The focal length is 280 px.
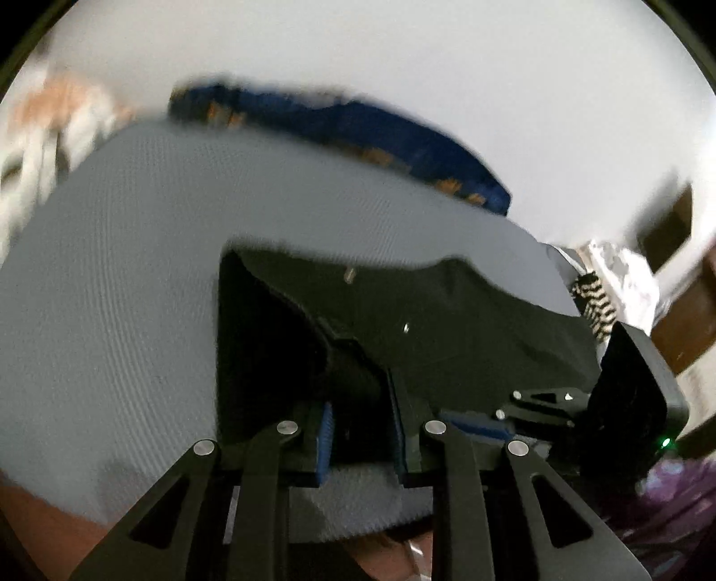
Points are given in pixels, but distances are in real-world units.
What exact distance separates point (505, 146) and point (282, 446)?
0.753 metres

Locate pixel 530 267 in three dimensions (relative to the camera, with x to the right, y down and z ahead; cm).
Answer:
(39.8, -7.9, 54.7)

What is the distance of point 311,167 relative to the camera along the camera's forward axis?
0.366m

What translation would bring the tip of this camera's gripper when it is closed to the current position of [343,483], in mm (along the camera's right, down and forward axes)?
(-9, 86, 25)

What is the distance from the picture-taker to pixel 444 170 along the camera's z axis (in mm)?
503

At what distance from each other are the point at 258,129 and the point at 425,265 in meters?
0.353

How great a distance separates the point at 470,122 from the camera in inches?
19.39

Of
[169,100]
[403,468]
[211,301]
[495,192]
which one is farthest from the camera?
[495,192]

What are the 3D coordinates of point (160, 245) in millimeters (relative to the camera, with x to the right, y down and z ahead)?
(-173, -50, 193)

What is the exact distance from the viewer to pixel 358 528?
0.138m

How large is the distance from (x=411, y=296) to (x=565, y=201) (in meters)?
0.847

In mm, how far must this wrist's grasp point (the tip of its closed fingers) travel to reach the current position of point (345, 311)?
92

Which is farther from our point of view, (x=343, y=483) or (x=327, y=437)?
(x=343, y=483)

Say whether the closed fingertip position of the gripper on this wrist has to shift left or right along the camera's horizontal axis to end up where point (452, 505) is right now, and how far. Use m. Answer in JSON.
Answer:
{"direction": "right", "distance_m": 0.021}

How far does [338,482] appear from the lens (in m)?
0.155

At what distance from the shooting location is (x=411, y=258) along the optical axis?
0.335m

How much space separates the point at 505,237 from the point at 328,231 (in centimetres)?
47.1

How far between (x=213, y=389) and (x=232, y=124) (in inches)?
16.70

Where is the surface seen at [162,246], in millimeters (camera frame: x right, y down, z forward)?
(-171, -48, 193)

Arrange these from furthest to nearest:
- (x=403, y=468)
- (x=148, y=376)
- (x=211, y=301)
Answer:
(x=211, y=301)
(x=148, y=376)
(x=403, y=468)

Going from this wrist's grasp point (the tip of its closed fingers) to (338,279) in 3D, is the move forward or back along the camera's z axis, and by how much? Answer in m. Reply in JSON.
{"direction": "forward", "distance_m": 0.106}

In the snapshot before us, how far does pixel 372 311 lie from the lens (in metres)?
0.236

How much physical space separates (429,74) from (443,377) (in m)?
0.554

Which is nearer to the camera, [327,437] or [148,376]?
[327,437]

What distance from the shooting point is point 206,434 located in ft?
0.444

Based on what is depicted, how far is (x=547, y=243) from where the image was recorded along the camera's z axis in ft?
2.864

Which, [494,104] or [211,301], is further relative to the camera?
[494,104]
